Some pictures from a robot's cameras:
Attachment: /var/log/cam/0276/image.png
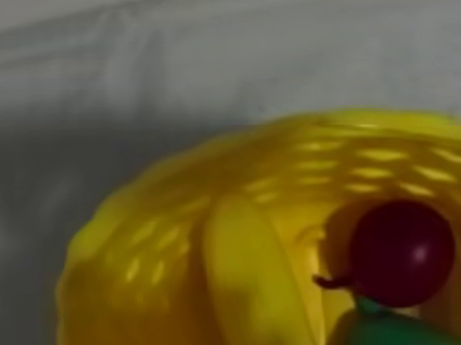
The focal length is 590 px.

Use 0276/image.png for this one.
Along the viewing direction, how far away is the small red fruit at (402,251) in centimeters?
26.5 cm.
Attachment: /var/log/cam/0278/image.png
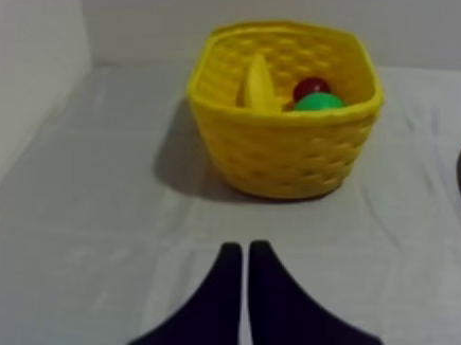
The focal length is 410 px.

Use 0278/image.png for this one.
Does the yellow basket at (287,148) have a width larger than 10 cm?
yes
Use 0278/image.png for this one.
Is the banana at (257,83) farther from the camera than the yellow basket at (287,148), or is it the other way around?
It's the banana.
